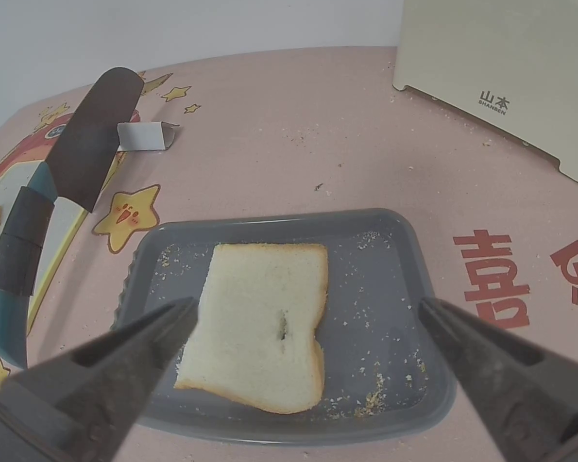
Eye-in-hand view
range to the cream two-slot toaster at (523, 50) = 10.5 centimetres
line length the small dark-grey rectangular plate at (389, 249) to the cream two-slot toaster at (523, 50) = 18.1 centimetres
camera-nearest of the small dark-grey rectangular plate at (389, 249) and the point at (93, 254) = The small dark-grey rectangular plate at (389, 249)
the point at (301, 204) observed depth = 16.2 centimetres
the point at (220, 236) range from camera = 14.9 centimetres
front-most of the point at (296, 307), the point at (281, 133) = The point at (296, 307)
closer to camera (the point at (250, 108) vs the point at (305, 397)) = The point at (305, 397)
